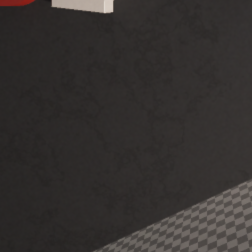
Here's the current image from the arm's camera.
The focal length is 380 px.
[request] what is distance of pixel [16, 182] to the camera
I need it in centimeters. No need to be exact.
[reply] around 41 centimeters
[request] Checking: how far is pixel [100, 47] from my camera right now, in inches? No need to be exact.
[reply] around 14 inches
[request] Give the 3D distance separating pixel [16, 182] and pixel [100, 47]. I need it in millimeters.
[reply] around 166 millimeters
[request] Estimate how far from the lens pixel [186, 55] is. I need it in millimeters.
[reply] around 338 millimeters
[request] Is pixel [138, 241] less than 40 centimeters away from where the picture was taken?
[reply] no
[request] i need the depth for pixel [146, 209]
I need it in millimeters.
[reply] around 395 millimeters
